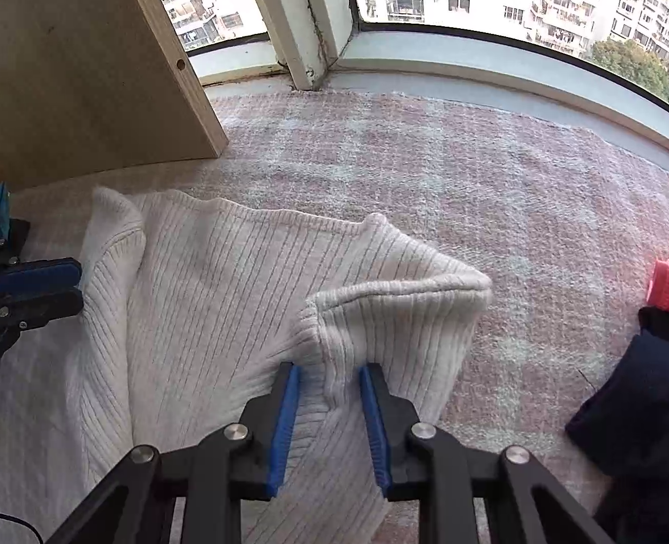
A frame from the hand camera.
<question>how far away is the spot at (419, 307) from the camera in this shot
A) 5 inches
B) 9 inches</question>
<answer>A</answer>
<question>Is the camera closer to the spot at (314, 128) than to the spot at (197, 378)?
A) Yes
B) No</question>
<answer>B</answer>
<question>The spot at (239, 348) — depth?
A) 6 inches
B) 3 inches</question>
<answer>A</answer>
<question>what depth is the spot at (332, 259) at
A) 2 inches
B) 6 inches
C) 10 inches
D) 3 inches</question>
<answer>B</answer>
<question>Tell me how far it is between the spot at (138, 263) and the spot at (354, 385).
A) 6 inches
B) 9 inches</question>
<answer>A</answer>
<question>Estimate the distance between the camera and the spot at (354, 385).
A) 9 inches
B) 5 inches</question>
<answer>B</answer>
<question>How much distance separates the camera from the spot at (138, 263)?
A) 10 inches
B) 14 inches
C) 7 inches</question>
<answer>C</answer>
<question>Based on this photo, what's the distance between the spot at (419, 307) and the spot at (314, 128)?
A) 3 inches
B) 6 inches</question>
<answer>B</answer>
